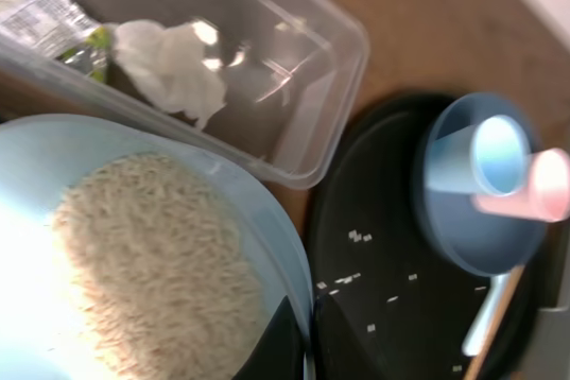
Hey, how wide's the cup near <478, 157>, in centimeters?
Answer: 6.6 centimeters
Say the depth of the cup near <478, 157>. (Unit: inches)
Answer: 12.4 inches
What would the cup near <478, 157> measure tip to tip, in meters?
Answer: 0.097 meters
